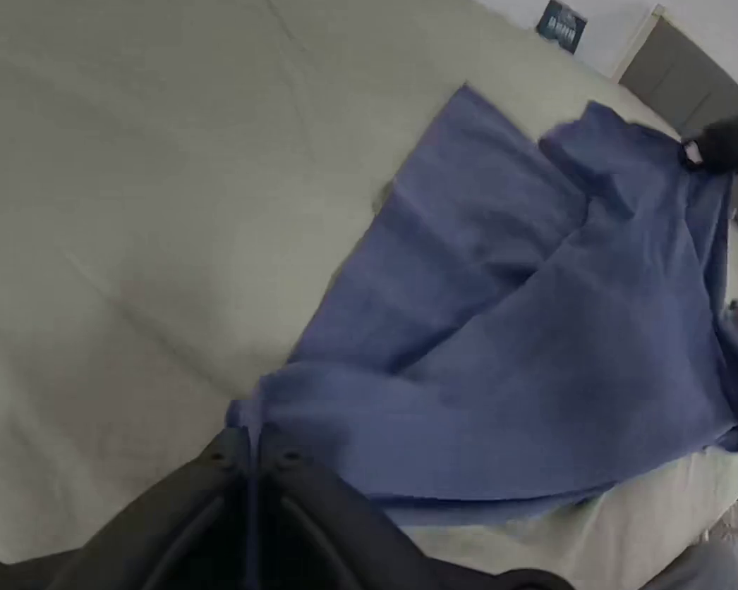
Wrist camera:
**Question:** Give me the direct distance from the spot at column 497, row 64 to the spot at column 32, row 495.
(1) 0.686 meters
(2) 1.212 meters
(3) 3.788 meters
(4) 2.143 meters
**Answer:** (1) 0.686 meters

**Question:** What's the depth of the spot at column 104, row 104 in this frame?
(1) 0.075 meters
(2) 0.194 meters
(3) 0.121 meters
**Answer:** (2) 0.194 meters

**Question:** What's the depth to the spot at column 473, row 483?
(1) 0.167 meters
(2) 0.106 meters
**Answer:** (1) 0.167 meters

**Question:** If you measured from the camera, how much farther would the spot at column 497, row 64 be than the spot at column 32, row 495?
(1) 0.434 meters
(2) 0.842 meters
(3) 0.116 meters
(4) 0.224 meters
**Answer:** (1) 0.434 meters

**Question:** Tell me which of the spot at column 390, row 323 and the spot at column 197, row 502 sits nearer to the lens.
(1) the spot at column 390, row 323
(2) the spot at column 197, row 502
**Answer:** (2) the spot at column 197, row 502

